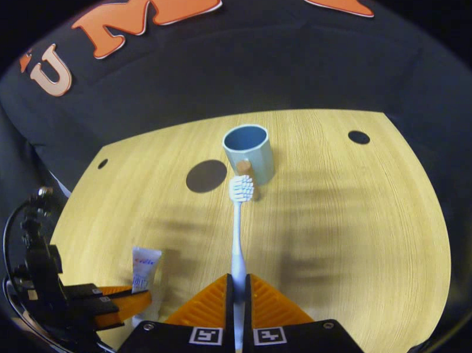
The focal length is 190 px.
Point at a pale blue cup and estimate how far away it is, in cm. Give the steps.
Location: (246, 142)
Opposite edges: (229, 159), (271, 150)
Apparent span = √((271 − 229)² + (159 − 150)²) = 43 px
Real span ≈ 7.2 cm
Distance = focal length × real span / apparent span = 190 × 7.2 / 43 = 31.8 cm
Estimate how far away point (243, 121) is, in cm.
52.2
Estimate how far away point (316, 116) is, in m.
0.46
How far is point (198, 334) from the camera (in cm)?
6.3
